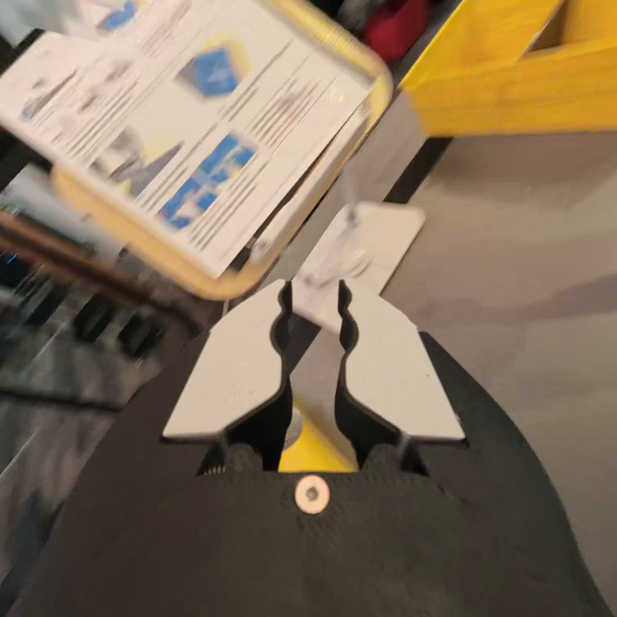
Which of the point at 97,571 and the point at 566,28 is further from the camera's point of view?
the point at 566,28

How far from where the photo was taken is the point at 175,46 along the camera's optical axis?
294 mm

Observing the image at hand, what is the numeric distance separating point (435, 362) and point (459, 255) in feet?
1.058

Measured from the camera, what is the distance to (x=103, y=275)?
166.1cm

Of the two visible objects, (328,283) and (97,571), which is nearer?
(97,571)

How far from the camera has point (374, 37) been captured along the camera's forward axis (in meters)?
2.076

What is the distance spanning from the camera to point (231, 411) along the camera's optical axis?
6.8cm

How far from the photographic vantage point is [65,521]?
0.165 ft

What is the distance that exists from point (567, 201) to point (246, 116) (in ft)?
1.239

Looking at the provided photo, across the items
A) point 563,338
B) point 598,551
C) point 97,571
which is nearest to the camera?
point 97,571

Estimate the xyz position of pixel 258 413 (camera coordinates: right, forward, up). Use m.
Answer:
(-0.012, 0.067, -0.026)

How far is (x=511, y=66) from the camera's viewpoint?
0.316 metres

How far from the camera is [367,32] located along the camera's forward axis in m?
2.083

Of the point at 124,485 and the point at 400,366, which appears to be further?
the point at 400,366

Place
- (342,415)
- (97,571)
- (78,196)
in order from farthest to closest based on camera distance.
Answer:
(78,196), (342,415), (97,571)

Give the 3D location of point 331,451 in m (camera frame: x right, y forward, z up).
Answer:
(0.027, 0.311, -0.163)

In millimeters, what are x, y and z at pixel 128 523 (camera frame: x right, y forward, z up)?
(-31, 49, -38)

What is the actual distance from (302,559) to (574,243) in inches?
15.46

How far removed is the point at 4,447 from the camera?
257.5cm

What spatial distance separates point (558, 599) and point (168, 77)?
0.423 metres

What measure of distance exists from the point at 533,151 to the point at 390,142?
251 millimetres

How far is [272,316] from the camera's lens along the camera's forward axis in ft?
0.328

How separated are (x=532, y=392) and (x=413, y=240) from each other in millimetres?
236
